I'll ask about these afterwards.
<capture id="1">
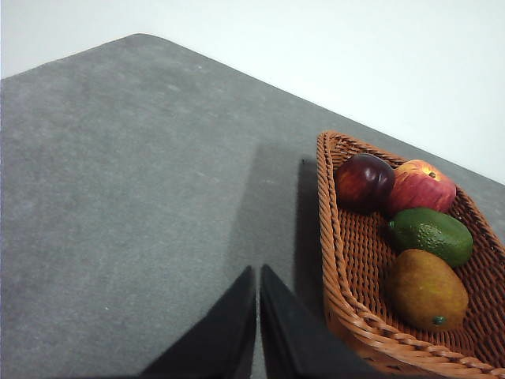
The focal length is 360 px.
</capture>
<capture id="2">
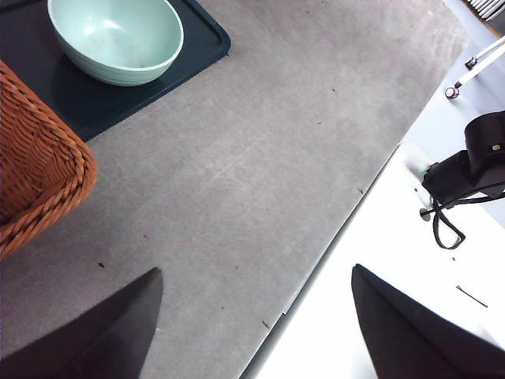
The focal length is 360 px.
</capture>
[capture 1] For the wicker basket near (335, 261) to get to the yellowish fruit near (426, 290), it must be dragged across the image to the right.
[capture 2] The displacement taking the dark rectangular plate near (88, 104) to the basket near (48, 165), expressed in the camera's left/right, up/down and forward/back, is 0.0 cm to the left, 6.5 cm down and 6.7 cm back.
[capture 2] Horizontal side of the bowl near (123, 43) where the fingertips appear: right
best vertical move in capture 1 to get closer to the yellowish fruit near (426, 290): down
